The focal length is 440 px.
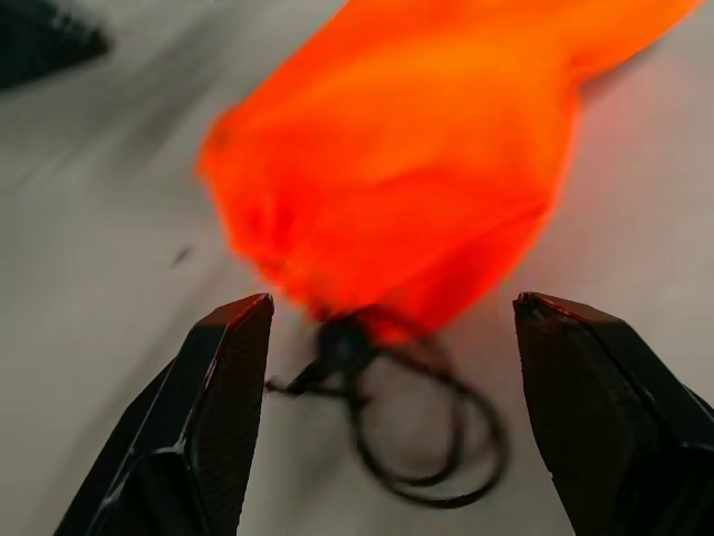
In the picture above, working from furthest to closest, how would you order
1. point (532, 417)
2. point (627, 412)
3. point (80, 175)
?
point (80, 175), point (532, 417), point (627, 412)

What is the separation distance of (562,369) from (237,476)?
0.06 m

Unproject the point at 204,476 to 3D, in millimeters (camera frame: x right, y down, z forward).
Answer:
(-21, 30, 62)

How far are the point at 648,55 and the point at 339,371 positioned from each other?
175 mm

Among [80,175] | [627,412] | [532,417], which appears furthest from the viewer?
[80,175]

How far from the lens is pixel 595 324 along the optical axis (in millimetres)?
73

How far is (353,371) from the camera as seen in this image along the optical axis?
0.11m

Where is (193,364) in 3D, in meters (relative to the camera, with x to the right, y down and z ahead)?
(-0.025, 0.015, 0.068)

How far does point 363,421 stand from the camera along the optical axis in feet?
0.36

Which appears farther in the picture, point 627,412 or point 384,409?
point 384,409

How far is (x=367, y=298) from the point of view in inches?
4.51

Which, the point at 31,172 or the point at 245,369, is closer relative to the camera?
the point at 245,369

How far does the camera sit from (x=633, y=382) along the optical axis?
63mm

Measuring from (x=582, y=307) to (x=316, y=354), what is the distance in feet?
0.21

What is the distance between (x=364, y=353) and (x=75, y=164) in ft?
0.61

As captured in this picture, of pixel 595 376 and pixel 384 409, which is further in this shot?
pixel 384 409

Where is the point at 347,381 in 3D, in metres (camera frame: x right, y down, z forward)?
(-0.001, 0.029, 0.115)

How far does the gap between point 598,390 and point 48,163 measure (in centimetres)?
25.2

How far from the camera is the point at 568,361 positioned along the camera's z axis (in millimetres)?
75

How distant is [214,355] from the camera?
7.0 cm

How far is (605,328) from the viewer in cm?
7.2

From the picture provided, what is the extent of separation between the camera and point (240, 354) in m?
0.08
